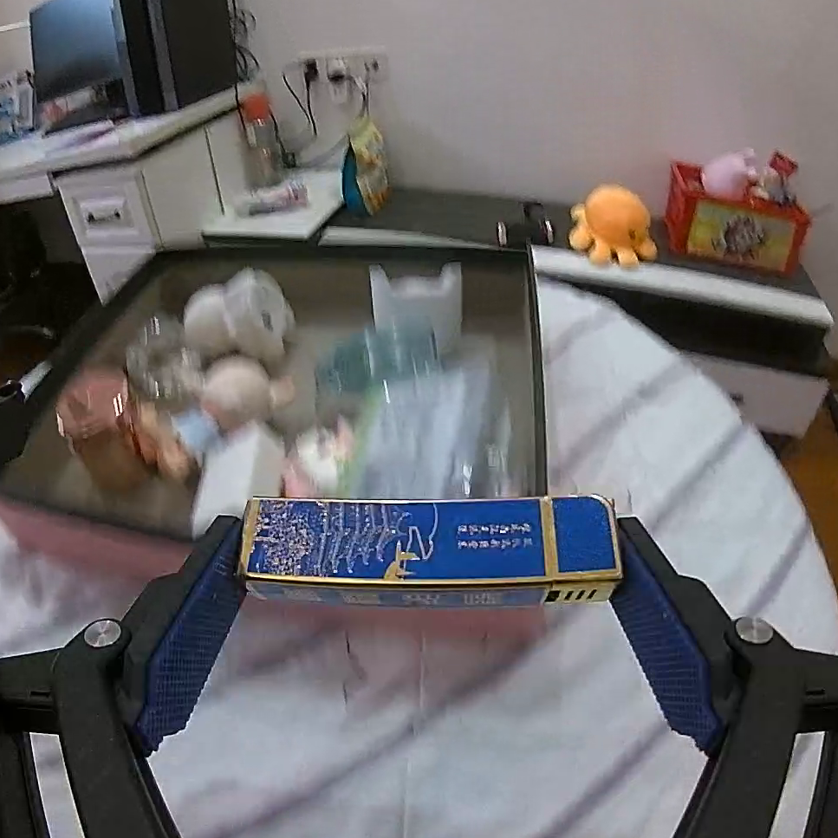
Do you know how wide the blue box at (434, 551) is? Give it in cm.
approx. 2.2 centimeters
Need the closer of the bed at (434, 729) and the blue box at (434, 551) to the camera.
the blue box
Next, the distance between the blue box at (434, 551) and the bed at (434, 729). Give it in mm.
approx. 123 millimeters
